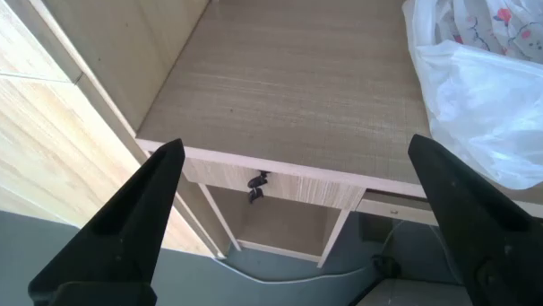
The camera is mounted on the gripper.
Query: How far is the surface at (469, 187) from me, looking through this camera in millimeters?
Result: 92 mm
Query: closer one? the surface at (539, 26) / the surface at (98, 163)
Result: The surface at (539, 26)
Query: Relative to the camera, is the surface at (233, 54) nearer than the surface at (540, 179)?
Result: No
